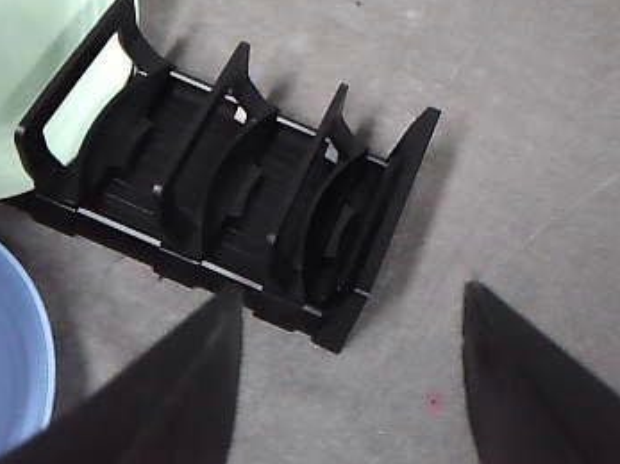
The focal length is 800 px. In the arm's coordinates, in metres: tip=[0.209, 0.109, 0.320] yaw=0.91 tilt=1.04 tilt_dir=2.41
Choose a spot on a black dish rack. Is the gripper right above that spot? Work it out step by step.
Black dish rack: pixel (236, 184)
Going straight down, the gripper lands: below the image
Gap right in the image: about -0.031 m
Gap up in the image: about 0.198 m
Image right, in the arm's axes = (cos(yaw), sin(yaw)) = (cos(0.91), sin(0.91)) = (0.614, 0.790)
Image up, in the arm's axes = (-sin(yaw), cos(yaw)) = (-0.790, 0.614)
Move = gap right * image right + gap up * image up = -0.031 * (0.614, 0.790) + 0.198 * (-0.790, 0.614) = (-0.175, 0.097) m
New position = tip + move = (0.209, 0.109) + (-0.175, 0.097) = (0.034, 0.206) m
Distance to move = sqrt((-0.175)^2 + 0.097^2) = 0.200 m
Lined up (within 0.02 m)? 0.200 >= 0.02, so no
